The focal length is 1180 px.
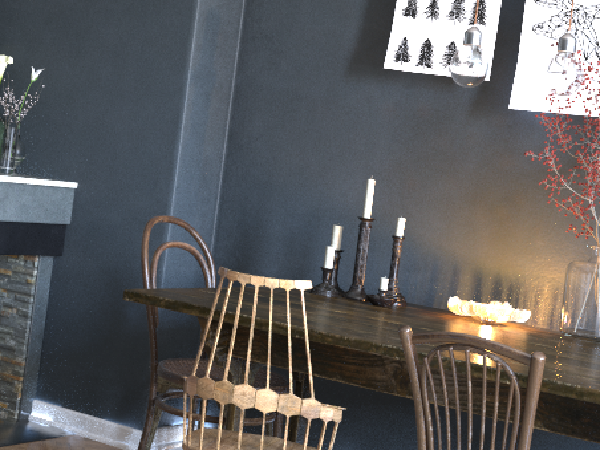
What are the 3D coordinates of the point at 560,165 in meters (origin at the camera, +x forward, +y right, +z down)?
(3.61, 0.78, -0.18)

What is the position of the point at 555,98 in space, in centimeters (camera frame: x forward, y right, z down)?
(389, 83, -41)

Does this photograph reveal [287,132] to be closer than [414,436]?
No

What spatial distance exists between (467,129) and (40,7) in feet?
6.17

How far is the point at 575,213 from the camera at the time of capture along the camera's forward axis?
369 centimetres

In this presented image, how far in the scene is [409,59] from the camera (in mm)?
4183

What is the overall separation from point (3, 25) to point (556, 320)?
2.59m

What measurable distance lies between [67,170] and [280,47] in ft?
3.28

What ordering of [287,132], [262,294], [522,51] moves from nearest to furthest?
1. [262,294]
2. [522,51]
3. [287,132]

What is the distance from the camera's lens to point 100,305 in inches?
181

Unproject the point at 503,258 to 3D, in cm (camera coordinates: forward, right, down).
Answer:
(409, 69, 11)

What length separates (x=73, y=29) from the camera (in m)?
4.72

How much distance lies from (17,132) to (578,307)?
2.28m

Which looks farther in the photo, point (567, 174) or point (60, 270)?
point (60, 270)

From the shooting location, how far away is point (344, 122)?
442 cm

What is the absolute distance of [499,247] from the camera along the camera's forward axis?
4099mm

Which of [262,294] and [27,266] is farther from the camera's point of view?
[27,266]

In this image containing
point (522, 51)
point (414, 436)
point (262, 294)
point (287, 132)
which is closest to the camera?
point (262, 294)

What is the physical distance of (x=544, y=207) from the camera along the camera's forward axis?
4.02m

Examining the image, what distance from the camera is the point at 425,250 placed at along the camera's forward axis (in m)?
4.24

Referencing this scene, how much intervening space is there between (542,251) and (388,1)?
108cm

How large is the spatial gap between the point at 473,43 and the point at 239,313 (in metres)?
1.05

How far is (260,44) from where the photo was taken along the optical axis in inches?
182
